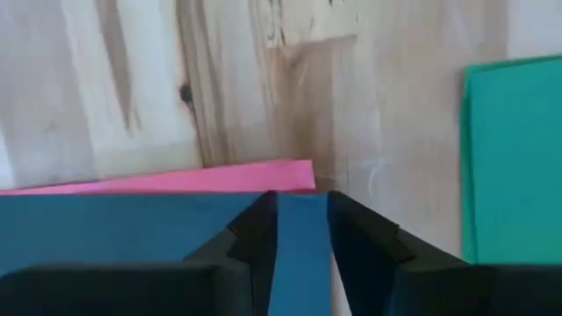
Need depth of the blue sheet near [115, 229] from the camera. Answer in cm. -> 13.4 cm.
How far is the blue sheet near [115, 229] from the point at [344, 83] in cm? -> 12.4 cm.
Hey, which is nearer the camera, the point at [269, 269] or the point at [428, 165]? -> The point at [269, 269].
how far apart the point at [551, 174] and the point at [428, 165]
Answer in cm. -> 4.8 cm.
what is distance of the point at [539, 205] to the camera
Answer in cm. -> 11.7 cm.
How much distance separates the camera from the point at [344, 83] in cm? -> 11.9 cm.
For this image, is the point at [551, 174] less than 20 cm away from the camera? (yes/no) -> Yes.
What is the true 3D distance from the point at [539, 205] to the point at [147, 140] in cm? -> 17.1 cm.
